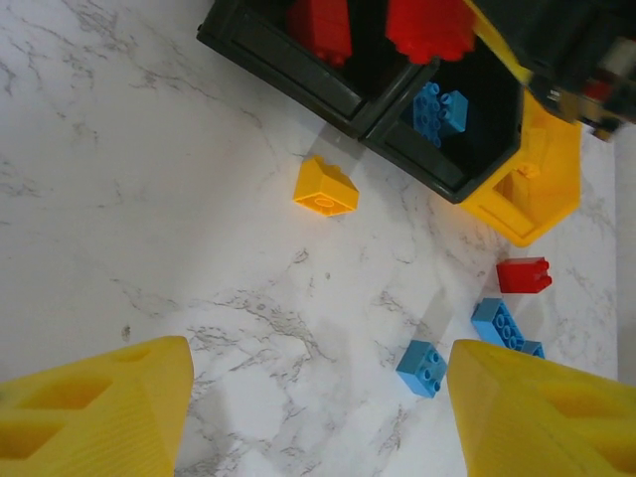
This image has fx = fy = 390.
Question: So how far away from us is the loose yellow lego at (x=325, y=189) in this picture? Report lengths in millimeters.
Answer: Depth: 244 mm.

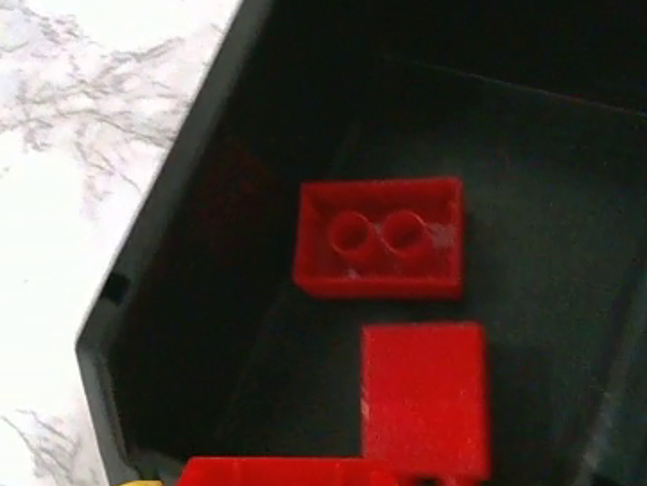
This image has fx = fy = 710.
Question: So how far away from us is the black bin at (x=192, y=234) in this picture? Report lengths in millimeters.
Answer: Depth: 181 mm.

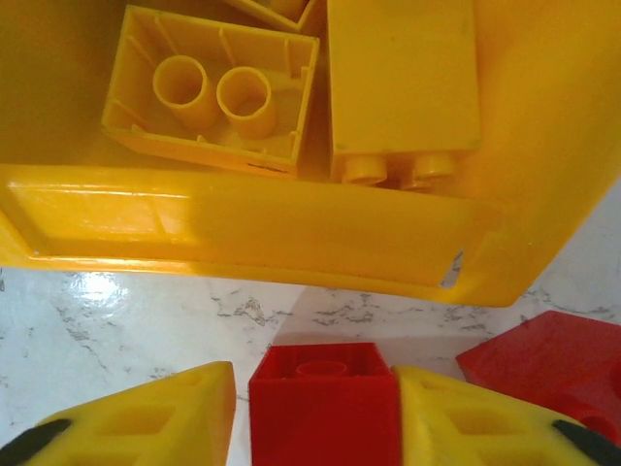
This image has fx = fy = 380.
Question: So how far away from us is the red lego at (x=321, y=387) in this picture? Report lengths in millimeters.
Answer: Depth: 80 mm.

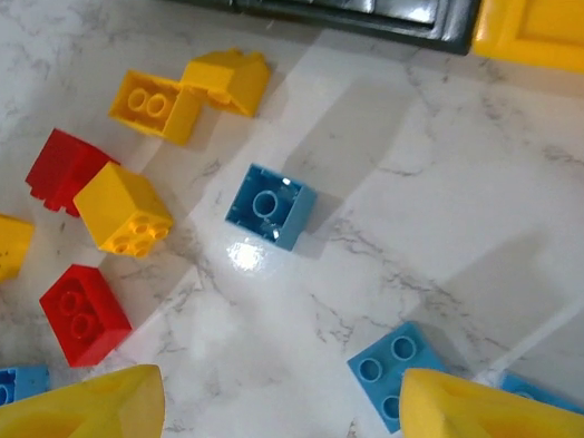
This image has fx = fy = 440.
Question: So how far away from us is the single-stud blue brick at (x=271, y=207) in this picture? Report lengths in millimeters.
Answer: Depth: 216 mm.

